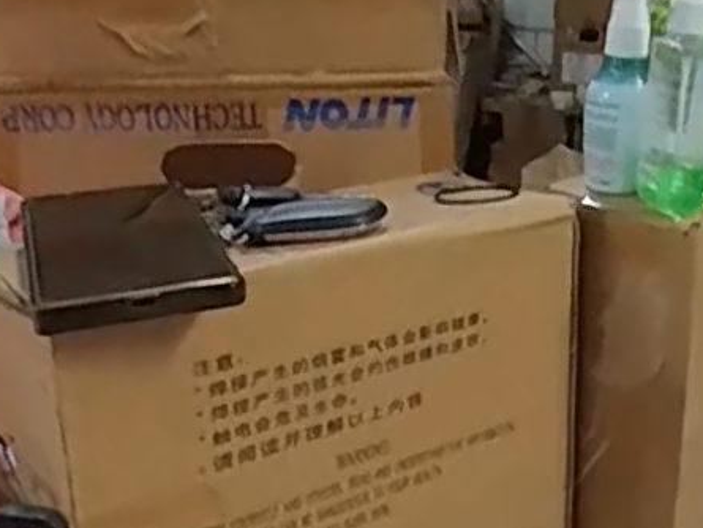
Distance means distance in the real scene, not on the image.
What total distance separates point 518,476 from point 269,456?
0.165m

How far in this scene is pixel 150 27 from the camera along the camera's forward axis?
27.74 inches

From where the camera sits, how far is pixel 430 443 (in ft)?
1.751

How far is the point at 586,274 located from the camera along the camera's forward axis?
567 mm

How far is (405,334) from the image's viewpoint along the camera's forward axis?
0.504m

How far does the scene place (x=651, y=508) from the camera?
57.3 cm

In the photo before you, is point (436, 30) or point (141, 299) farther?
point (436, 30)

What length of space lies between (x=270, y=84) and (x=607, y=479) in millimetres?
347

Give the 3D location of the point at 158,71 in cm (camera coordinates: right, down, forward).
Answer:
(-12.9, -13.0, 72.5)

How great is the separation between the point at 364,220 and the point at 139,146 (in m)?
0.265

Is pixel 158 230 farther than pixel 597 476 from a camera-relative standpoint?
Yes

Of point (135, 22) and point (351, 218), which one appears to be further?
point (135, 22)

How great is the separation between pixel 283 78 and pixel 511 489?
12.70 inches

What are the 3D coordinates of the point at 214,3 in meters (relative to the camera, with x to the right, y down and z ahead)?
(-0.088, -0.169, 0.692)

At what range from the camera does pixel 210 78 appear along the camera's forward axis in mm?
724

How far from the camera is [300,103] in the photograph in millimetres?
719

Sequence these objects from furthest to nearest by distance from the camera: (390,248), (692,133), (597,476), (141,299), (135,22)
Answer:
(135,22) > (597,476) > (692,133) > (390,248) > (141,299)

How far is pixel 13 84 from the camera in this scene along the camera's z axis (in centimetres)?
70.6

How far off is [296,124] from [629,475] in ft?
1.077

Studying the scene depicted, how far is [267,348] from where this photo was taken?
46.3cm

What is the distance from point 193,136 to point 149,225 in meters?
0.069

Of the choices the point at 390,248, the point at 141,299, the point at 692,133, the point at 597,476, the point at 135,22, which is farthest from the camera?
the point at 135,22

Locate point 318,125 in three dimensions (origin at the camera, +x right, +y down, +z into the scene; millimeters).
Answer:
(-22, -96, 728)
